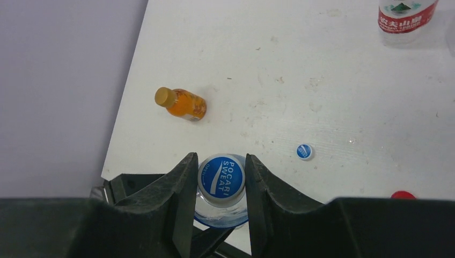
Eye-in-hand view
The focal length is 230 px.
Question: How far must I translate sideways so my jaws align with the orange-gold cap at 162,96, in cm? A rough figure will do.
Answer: It's 13 cm left.

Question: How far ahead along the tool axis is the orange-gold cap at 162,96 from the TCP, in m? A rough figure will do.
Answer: About 0.28 m.

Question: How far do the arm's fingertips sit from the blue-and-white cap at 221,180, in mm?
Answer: 17 mm, roughly.

